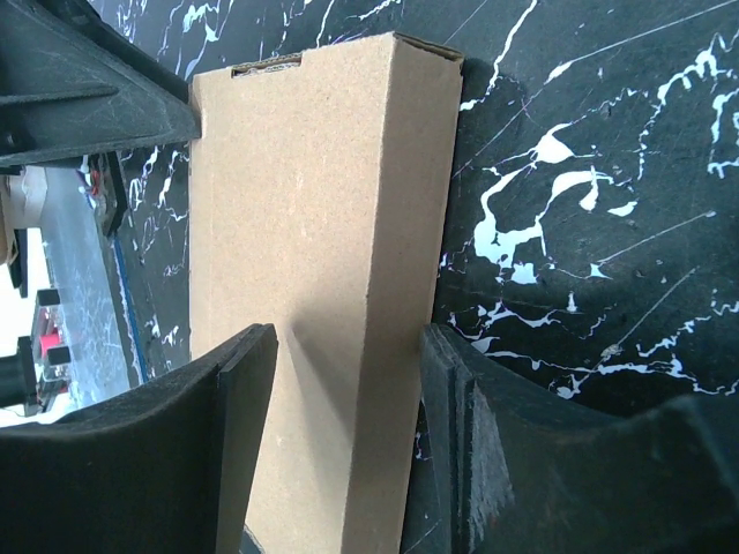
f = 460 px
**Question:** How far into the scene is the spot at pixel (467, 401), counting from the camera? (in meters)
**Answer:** That's 0.091 meters.

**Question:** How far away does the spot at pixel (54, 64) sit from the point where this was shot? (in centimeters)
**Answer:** Estimated at 18.2 centimeters.

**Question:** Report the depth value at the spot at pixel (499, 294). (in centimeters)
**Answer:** That's 13.5 centimeters.

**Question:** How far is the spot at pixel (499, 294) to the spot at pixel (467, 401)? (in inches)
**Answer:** They're about 2.0 inches apart.

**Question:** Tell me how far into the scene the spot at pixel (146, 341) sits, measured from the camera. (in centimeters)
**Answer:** About 41.0 centimeters from the camera.

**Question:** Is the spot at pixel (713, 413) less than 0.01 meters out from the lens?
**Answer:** No

